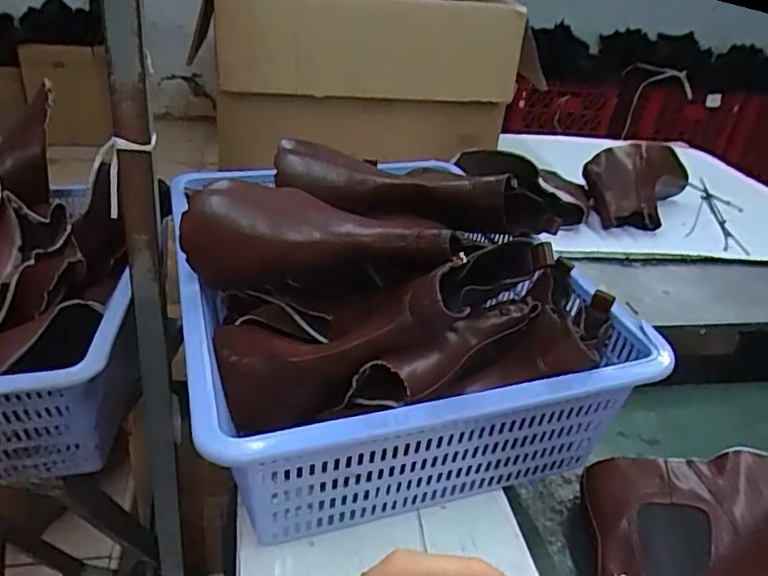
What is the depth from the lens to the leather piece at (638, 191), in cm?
110.2
